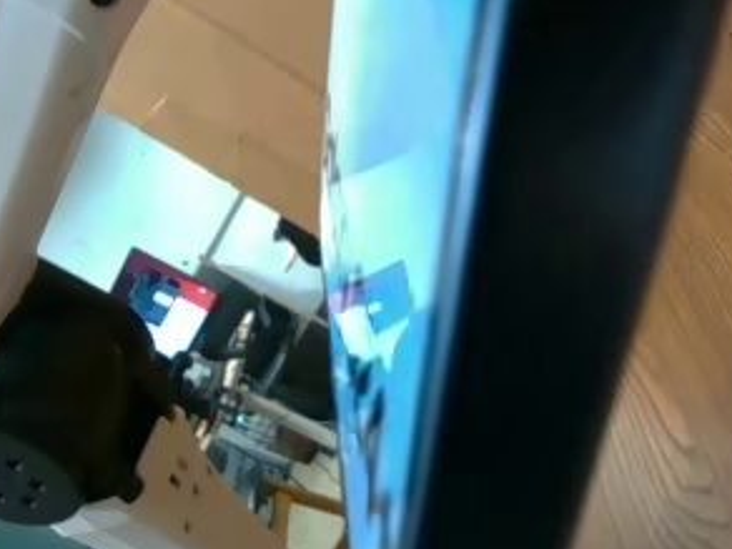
Query: Of the spot at pixel <33, 214> and the spot at pixel <206, 507>, which sits deeper in the scene? Format: JSON
Result: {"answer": "spot at pixel <206, 507>"}
Query: So how far away from us is the spot at pixel <58, 480> in this picture (inches)? Round it. Format: JSON
Result: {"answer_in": 13}
Query: Estimate the distance between the camera and the spot at pixel <76, 279>. Measure in inches. Round it. Format: JSON
Result: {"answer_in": 15}
Query: Find the distance between the spot at pixel <206, 324> and the camera. Measure in inches. Round it. Format: JSON
Result: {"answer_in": 117}
Query: So how far away from us is the spot at pixel <104, 399> in this picture (inches)? Round it. Format: JSON
Result: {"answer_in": 14}
Query: Find the distance between the spot at pixel <139, 412> and the camera. Measure in inches. Round it. Format: JSON
Result: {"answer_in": 15}
